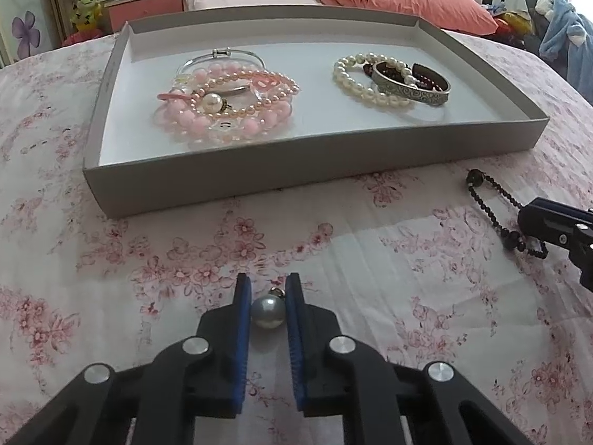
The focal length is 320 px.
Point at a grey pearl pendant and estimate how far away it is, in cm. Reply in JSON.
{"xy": [267, 309], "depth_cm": 11.7}
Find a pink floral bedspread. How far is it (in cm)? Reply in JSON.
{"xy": [399, 267], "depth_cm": 13.7}
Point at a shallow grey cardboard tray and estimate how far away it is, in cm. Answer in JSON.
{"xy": [127, 188], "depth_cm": 13.3}
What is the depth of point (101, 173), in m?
0.123
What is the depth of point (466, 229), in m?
0.153
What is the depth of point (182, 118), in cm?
18.2
